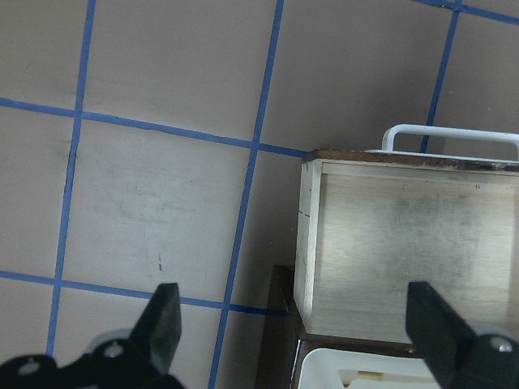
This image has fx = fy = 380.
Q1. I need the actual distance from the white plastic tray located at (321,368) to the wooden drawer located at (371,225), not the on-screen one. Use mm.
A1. Approx. 165 mm

